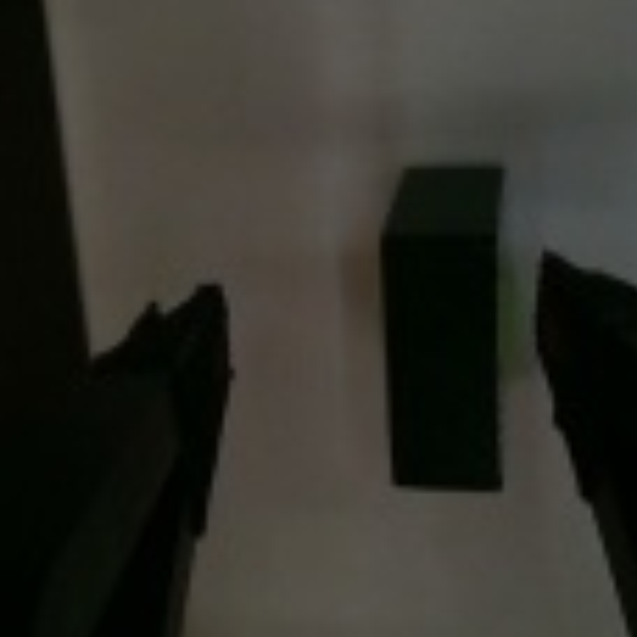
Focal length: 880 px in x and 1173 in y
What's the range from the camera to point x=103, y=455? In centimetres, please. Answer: 9.4cm
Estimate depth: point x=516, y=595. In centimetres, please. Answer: 20.5cm
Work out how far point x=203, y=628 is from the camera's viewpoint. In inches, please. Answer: 9.0in
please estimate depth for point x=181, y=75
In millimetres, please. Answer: 191mm
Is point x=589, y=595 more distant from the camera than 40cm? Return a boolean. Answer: False
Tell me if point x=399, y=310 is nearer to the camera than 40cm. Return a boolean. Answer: True
